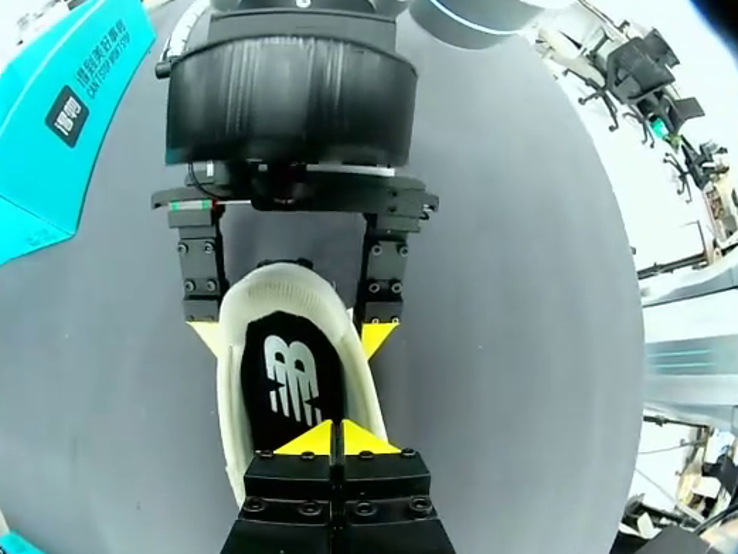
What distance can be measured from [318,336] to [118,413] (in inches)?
7.39

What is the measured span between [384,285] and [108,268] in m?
0.233

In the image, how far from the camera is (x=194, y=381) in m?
0.180

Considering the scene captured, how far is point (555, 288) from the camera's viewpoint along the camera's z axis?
9.89 inches

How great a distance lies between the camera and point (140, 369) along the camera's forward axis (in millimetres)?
174

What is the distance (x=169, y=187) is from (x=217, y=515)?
0.279m

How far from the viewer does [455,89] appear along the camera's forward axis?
11.55 inches

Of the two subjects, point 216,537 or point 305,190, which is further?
point 216,537

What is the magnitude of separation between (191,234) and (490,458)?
268 mm

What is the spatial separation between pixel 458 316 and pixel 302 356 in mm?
126

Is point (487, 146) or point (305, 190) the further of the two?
point (487, 146)

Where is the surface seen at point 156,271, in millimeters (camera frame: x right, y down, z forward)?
(-166, -9, 194)

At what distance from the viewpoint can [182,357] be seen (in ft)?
0.599

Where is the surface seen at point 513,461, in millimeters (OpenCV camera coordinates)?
(133, 157, 206)

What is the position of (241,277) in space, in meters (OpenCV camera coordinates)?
(-0.092, -0.001, 0.204)

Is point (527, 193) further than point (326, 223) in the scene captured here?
Yes

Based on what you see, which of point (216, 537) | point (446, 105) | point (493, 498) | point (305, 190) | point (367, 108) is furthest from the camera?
point (446, 105)

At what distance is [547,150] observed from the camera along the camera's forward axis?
11.77 inches

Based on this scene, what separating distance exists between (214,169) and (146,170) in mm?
172

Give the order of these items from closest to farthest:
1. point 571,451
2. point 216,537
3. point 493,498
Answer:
point 216,537 < point 493,498 < point 571,451

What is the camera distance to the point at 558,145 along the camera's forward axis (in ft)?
1.013

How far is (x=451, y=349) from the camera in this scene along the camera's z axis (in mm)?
218

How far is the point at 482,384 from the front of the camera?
0.710 feet
